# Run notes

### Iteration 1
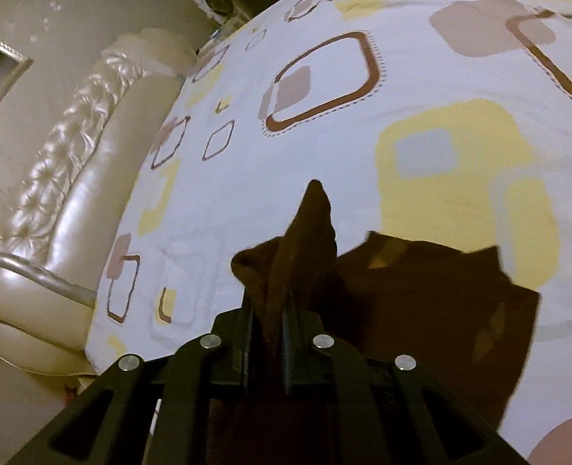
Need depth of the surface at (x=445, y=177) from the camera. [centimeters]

Around 20.3 cm.


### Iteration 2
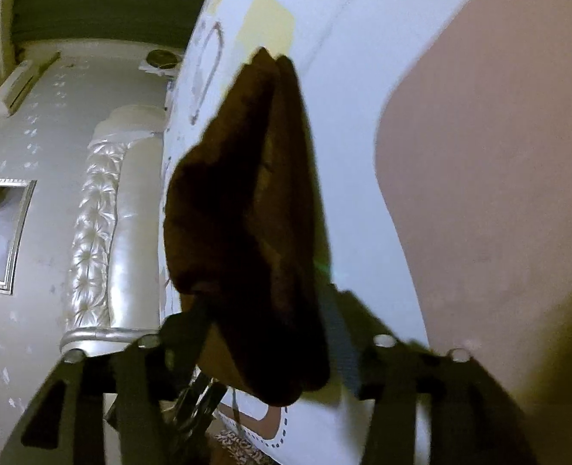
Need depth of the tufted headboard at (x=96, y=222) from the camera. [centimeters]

Around 113.0 cm.


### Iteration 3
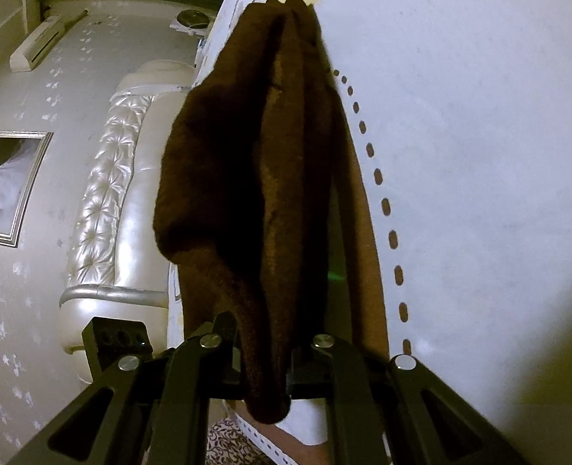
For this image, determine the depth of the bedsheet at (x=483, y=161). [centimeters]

Around 5.1 cm.

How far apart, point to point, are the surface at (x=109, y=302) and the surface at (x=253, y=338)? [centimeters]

Around 106.1 cm.

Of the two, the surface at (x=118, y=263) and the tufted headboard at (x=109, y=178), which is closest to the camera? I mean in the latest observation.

The surface at (x=118, y=263).

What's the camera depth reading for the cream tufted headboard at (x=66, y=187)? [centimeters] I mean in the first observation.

Around 77.9 cm.

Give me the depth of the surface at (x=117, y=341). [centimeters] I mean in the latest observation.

Around 21.4 cm.

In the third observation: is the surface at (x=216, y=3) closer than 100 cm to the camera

No.

